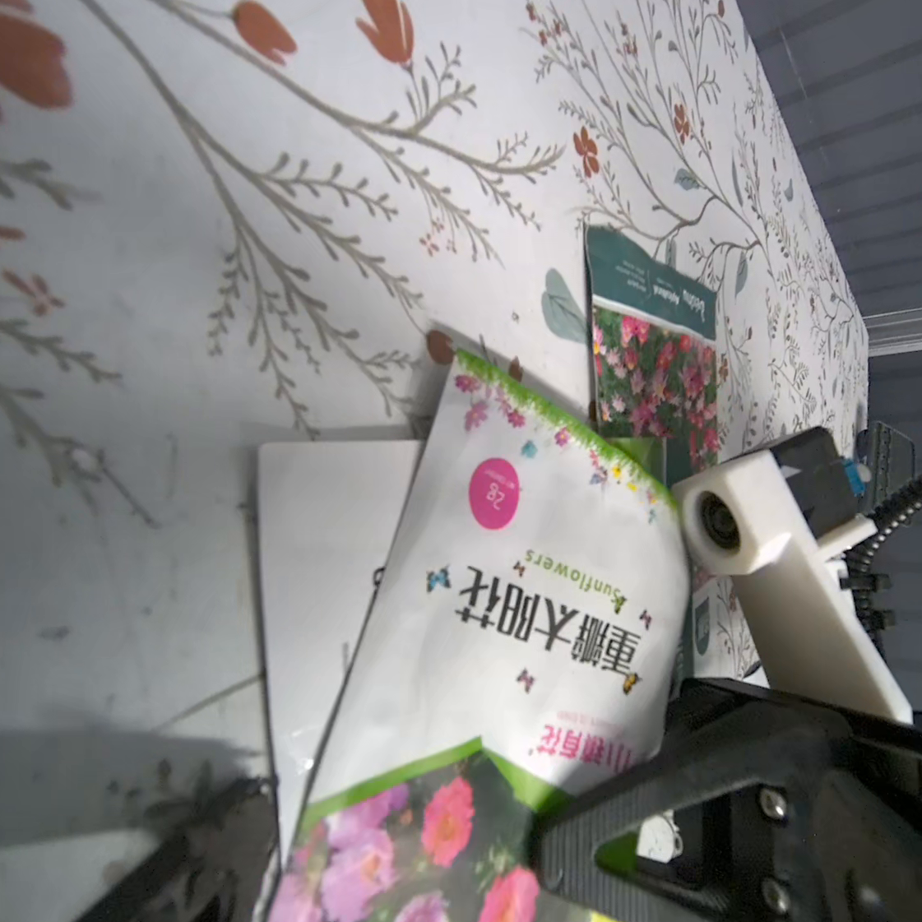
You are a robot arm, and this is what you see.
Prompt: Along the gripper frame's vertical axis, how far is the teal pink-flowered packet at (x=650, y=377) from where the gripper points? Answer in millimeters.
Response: Up by 27 millimeters.

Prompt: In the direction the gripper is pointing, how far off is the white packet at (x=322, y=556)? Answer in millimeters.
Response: 29 millimeters.

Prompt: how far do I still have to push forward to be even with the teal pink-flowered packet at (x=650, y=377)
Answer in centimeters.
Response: 15.3 centimeters.

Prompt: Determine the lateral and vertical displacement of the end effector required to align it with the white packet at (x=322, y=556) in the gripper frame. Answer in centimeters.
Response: Left by 4.1 centimeters and up by 2.9 centimeters.

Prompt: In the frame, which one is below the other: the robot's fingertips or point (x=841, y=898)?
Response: Point (x=841, y=898).

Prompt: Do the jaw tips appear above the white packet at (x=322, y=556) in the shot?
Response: No.

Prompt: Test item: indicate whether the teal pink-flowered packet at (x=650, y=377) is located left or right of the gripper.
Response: Right.

